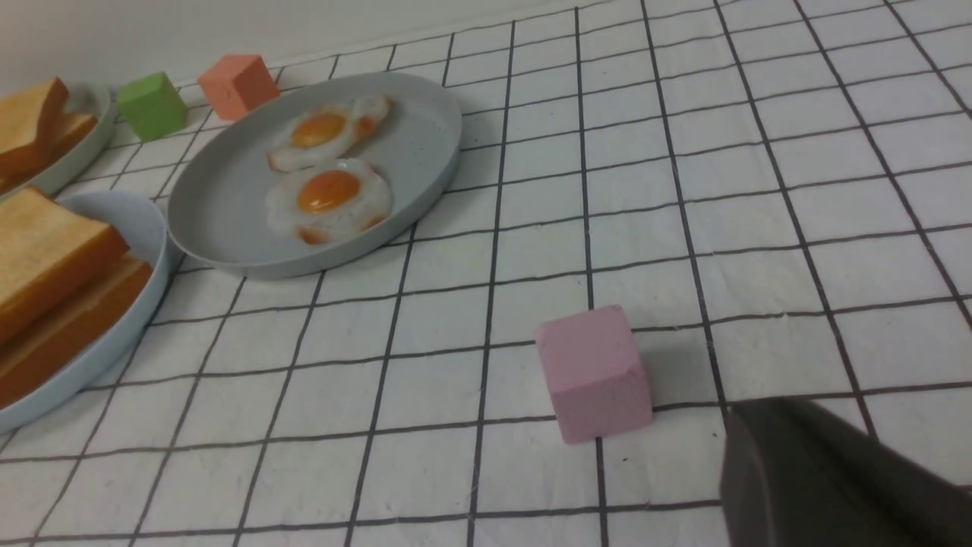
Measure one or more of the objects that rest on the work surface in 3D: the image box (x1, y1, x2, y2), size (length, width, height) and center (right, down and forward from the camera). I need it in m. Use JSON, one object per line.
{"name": "pink cube", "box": [535, 305, 652, 444], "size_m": [0.035, 0.034, 0.035], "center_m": [0.041, 0.041, 0.263]}

